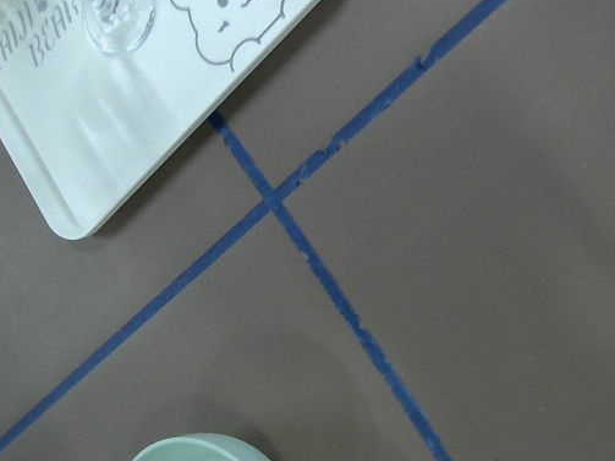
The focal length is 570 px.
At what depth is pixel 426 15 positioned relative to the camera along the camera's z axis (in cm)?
33.7

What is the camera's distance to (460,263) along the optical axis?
1.084 ft

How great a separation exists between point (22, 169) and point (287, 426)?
0.989ft

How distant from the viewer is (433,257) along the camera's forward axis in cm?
33.7

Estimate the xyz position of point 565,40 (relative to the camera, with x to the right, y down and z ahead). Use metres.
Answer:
(0.140, -0.103, 0.305)

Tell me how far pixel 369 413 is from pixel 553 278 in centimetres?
14.0

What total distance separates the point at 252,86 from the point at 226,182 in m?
0.069

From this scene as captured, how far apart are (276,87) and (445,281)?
0.556 feet

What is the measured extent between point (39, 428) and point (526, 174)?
440mm

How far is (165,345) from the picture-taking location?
1.396 feet

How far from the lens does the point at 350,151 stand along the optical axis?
14.15 inches

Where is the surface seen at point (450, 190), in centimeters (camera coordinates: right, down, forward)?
(8.5, -2.4, 33.2)

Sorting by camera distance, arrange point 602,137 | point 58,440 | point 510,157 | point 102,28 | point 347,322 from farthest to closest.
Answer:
point 58,440 > point 102,28 > point 347,322 > point 510,157 > point 602,137

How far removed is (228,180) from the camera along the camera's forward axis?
40.0 cm

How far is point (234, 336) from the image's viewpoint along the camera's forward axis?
0.400 metres

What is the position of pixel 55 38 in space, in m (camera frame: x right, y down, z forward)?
(-0.203, -0.155, 0.466)

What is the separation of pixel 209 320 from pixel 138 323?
0.216 feet

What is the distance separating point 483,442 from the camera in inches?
12.83

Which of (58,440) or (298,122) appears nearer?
(298,122)

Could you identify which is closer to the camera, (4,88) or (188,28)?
(188,28)

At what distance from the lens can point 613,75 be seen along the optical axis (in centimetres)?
29.5

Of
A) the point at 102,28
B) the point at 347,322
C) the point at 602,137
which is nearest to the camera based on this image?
the point at 602,137

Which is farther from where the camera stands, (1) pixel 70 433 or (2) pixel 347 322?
(1) pixel 70 433
